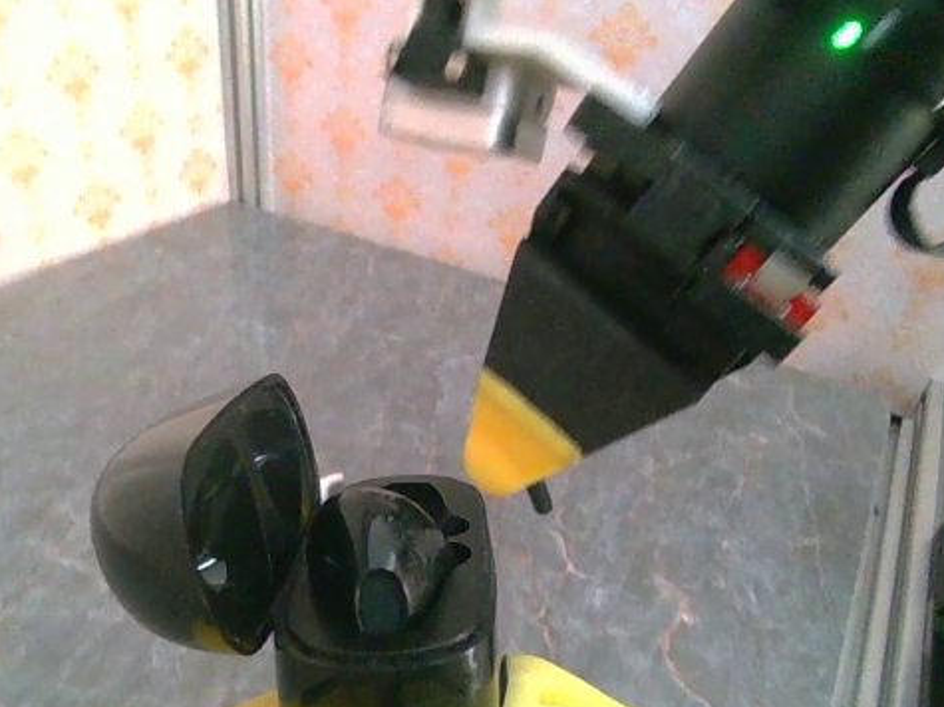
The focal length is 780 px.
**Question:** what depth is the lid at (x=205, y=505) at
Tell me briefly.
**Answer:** Approximately 6.8 cm.

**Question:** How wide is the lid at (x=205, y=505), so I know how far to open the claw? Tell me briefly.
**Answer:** About 2.1 cm.

